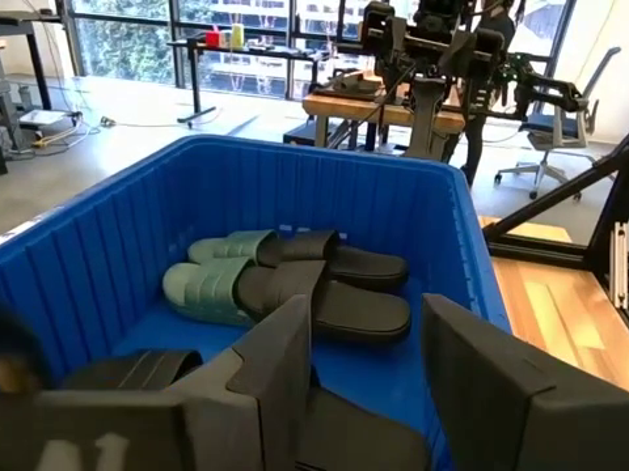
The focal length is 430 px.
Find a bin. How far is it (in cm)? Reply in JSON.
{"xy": [77, 266], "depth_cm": 45.8}
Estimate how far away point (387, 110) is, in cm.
201.7
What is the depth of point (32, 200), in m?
2.809
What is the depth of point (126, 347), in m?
0.537
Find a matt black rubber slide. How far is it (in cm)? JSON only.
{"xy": [362, 315], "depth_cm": 51.3}
